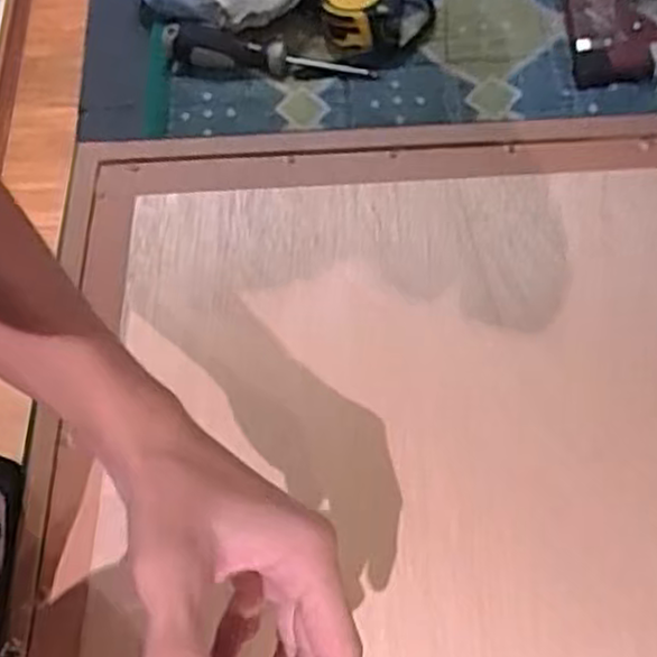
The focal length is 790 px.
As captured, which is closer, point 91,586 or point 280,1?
point 91,586

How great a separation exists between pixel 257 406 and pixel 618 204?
11.39 inches

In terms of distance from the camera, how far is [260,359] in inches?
21.21

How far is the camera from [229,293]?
1.840ft

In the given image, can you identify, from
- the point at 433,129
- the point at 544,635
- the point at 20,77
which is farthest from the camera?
the point at 20,77

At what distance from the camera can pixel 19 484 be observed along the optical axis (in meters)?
0.517

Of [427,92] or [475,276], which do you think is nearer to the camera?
[475,276]

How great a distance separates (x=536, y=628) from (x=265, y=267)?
29.8 cm

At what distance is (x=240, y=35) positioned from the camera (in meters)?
0.655

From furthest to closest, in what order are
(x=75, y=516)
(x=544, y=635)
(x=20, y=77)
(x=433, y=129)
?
(x=20, y=77) > (x=433, y=129) > (x=75, y=516) > (x=544, y=635)

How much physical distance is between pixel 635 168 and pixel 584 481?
23.7cm

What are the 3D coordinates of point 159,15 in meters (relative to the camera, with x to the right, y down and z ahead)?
(-0.141, -0.263, 0.695)

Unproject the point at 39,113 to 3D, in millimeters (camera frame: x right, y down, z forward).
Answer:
(-592, -440, 1703)

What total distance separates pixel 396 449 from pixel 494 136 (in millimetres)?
255

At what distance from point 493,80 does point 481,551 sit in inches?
14.71

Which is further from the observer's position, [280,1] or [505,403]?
[280,1]

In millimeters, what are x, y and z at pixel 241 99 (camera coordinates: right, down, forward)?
(-69, -184, 655)

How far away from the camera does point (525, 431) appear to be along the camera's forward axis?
1.646 feet

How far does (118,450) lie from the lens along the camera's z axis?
0.980ft

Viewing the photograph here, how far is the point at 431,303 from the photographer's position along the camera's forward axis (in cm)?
53.7

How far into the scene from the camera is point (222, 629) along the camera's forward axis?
337mm

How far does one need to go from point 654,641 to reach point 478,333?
217mm

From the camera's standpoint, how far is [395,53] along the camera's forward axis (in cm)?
65.2
